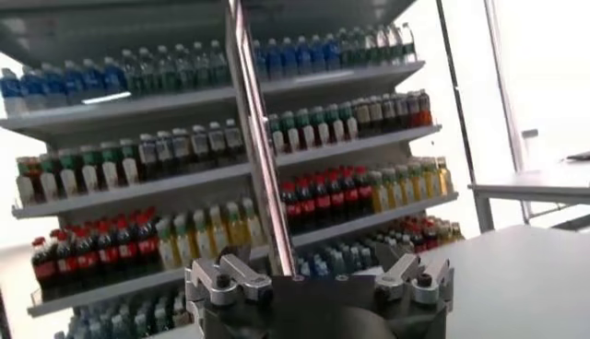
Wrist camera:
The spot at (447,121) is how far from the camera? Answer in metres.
2.162 metres
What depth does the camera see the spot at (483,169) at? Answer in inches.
88.4 inches
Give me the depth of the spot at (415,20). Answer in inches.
82.6 inches
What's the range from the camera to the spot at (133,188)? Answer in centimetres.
117.4 centimetres
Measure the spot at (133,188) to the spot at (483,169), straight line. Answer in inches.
90.4 inches
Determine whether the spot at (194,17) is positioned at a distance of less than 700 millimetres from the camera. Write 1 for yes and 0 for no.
0
